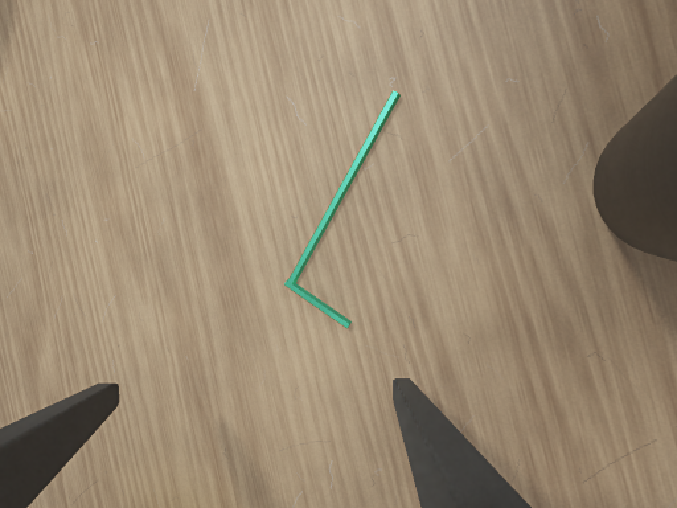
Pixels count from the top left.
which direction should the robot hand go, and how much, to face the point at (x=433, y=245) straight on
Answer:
0.060 m to the right and 0.046 m up in the end effector's frame.
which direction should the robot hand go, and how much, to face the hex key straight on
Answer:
0.025 m to the right and 0.058 m up in the end effector's frame.
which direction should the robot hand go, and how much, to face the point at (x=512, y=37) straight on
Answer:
0.083 m to the right and 0.114 m up in the end effector's frame.
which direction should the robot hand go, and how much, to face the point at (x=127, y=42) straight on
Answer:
0.068 m to the left and 0.134 m up in the end effector's frame.
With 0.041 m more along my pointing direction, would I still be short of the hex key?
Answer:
No.
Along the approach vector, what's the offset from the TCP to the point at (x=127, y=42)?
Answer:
Close to 0.063 m.
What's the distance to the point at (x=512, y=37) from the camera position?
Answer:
I'd say 0.118 m.
